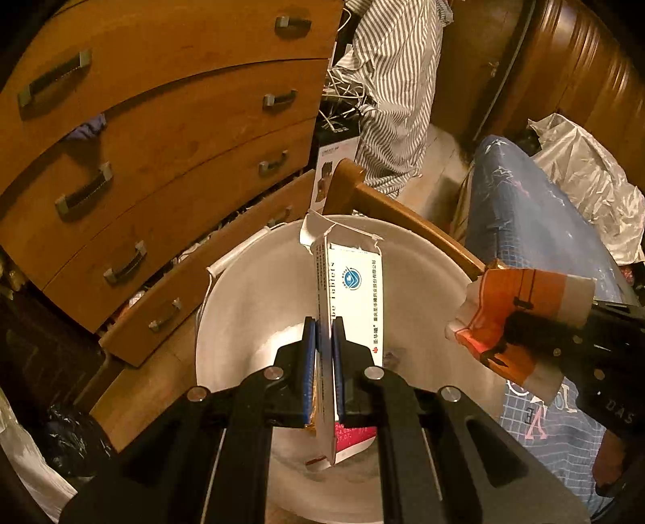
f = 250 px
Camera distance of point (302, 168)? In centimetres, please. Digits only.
71.6
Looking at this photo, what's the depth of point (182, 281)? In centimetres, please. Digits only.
48.4
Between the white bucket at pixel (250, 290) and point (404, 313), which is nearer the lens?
white bucket at pixel (250, 290)
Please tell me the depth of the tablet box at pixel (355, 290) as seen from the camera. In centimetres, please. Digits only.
12.9
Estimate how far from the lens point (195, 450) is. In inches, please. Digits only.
1.8
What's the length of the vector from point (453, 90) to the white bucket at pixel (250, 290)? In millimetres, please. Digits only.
2432
